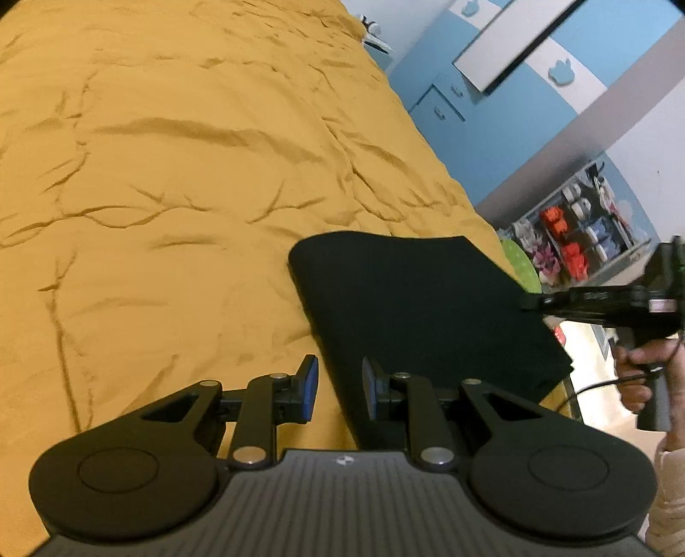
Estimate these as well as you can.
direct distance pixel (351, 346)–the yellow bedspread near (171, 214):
7.2 inches
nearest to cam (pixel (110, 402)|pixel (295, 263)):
pixel (110, 402)
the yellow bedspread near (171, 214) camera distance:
9.5 inches
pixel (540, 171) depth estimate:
51.0 inches
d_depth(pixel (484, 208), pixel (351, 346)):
52.7 inches
